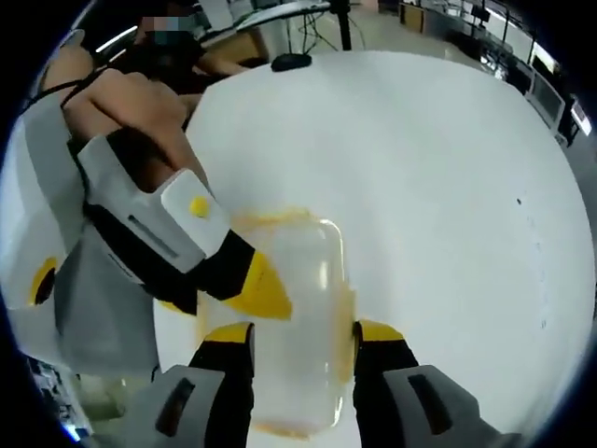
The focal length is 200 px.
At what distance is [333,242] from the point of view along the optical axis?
20.6 centimetres

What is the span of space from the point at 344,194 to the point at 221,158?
0.657ft

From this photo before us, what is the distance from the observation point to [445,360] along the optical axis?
5.31 inches

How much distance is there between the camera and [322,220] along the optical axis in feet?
0.71

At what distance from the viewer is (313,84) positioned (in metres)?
0.31

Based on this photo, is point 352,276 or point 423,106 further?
point 423,106

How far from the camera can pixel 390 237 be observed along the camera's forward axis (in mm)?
195

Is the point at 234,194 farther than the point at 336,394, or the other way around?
the point at 234,194

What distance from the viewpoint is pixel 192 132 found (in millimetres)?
338

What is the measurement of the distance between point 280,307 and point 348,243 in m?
0.13

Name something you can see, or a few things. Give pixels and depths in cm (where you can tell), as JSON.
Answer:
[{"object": "container", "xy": [303, 308], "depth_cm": 18.9}, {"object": "yellow latch", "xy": [348, 322]}]

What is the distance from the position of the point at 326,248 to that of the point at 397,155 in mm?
156

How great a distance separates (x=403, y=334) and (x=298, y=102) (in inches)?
14.61

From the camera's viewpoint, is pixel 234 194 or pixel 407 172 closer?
pixel 407 172

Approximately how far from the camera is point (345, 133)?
0.829 feet

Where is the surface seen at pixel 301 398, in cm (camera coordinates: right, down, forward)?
(0.2, 18.1, 15.4)

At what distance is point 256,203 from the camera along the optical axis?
240mm

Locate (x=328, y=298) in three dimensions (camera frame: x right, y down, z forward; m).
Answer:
(0.028, 0.069, 0.188)
